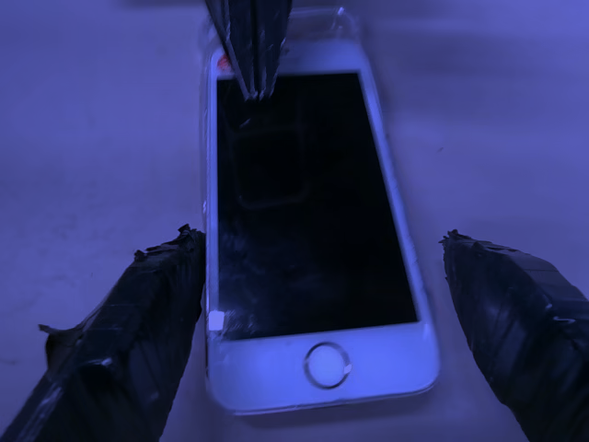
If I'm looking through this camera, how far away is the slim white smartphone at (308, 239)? 9.9 centimeters
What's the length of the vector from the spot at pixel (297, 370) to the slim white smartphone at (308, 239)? 3.3 centimeters
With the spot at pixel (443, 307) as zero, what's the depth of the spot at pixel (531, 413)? -4.1 centimeters
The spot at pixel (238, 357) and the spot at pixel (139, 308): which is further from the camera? the spot at pixel (238, 357)
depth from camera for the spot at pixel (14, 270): 10.0 centimeters
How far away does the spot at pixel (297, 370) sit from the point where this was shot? 8.6 centimeters
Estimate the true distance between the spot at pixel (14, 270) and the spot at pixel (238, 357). 6.9 centimeters
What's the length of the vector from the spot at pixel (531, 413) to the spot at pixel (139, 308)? 7.0 centimeters
